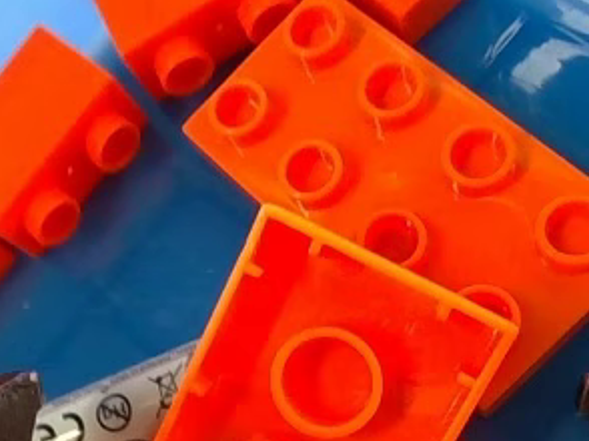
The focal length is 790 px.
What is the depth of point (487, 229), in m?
0.104
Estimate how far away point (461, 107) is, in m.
0.109
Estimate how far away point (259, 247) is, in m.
0.094
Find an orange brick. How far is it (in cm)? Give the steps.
Pixel: (335, 125)
Edge pixels: (265, 41), (579, 324)
Size in pixels = √((579 - 265)² + (324 - 41)²) = 423 px
True size ≈ 6.1 cm
Distance = focal length · true size / size in pixels = 790 · 6.1 / 423 = 11.4 cm
